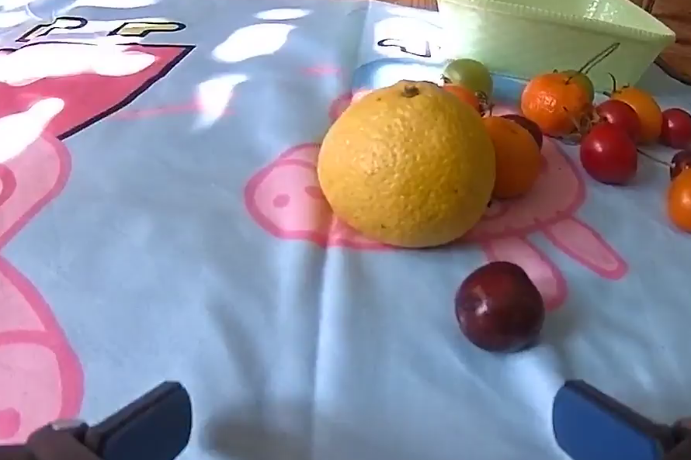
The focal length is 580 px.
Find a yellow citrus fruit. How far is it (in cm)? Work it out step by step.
Position in the image: (406, 159)
Endpoints: (337, 117), (482, 214)
Size in the image = sqrt((482 - 337)^2 + (214 - 117)^2) = 174 px
True size: about 6.4 cm
Distance from the camera = focal length * true size / size in the image = 580 * 6.4 / 174 = 21.3 cm
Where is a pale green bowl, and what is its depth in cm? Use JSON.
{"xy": [527, 22], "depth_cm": 33.9}
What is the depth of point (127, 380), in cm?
16.5
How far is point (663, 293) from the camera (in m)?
0.219
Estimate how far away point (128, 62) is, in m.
0.342
